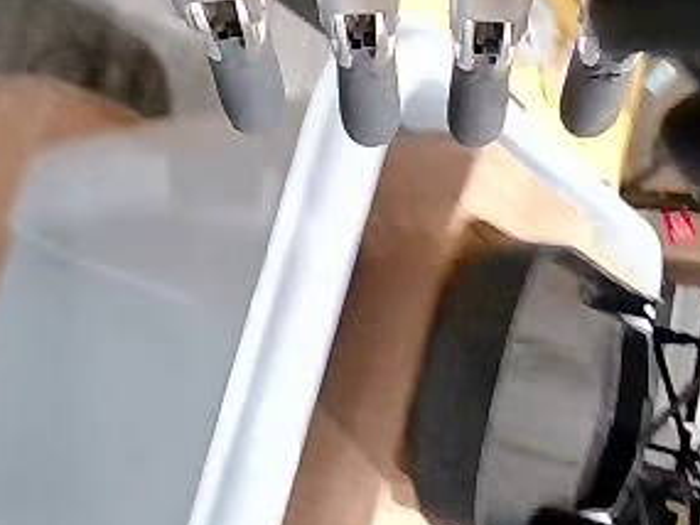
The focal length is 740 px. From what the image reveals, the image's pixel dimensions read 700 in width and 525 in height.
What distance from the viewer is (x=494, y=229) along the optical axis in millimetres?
309

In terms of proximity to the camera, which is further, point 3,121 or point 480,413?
point 3,121

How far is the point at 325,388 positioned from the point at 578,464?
16.1 centimetres

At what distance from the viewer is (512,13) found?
0.14m

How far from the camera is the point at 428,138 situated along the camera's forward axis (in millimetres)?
320

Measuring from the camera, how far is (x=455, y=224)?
0.990 ft

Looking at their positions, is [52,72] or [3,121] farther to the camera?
[52,72]

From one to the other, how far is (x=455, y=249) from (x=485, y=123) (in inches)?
5.10

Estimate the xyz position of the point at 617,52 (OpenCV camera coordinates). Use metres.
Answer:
(0.025, -0.020, 0.066)

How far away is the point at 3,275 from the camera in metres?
0.46

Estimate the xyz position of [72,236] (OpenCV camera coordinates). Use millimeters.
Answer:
(-146, -14, 417)

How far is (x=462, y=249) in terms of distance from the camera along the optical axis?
300mm

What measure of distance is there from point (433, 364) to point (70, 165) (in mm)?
262

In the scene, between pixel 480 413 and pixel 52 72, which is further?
pixel 52 72

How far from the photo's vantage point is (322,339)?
0.903 feet

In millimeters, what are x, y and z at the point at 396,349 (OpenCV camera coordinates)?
(20, 36, 300)

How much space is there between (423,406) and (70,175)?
261 mm

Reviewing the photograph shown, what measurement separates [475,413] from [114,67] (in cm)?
59.2

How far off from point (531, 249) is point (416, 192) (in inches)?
2.19

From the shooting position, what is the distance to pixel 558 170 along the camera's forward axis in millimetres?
412

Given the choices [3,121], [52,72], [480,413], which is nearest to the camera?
[480,413]

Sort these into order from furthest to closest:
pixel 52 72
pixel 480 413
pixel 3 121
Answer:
1. pixel 52 72
2. pixel 3 121
3. pixel 480 413

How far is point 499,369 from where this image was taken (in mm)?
266
